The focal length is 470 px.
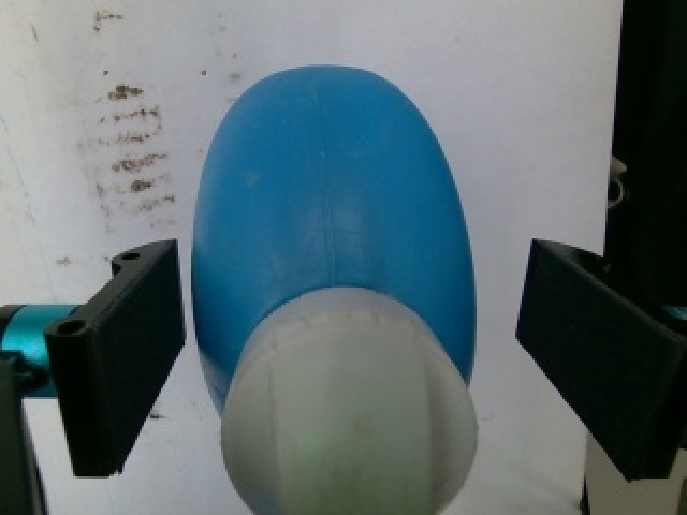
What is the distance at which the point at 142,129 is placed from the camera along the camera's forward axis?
22.5 centimetres

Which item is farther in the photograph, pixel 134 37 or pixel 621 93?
pixel 621 93

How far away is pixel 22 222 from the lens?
0.233 m

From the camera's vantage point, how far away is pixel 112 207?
234 millimetres

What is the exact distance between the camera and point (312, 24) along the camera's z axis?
21.9cm

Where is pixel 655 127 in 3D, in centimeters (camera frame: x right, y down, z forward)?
(19.8, -8.3, 30.9)

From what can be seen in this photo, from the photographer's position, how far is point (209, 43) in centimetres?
21.7

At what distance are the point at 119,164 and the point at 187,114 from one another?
0.143 ft

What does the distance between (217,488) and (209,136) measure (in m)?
0.213

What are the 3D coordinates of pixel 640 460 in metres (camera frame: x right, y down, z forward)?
(0.046, 0.032, 0.076)

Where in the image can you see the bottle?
(335, 215)

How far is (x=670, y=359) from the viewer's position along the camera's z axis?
0.070 metres

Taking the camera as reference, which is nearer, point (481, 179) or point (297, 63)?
point (297, 63)

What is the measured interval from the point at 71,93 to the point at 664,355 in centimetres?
25.0

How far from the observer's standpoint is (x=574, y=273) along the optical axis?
0.299 ft

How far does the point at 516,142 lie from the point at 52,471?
1.083ft

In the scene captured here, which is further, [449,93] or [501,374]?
[501,374]

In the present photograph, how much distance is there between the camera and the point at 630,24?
28.4 centimetres
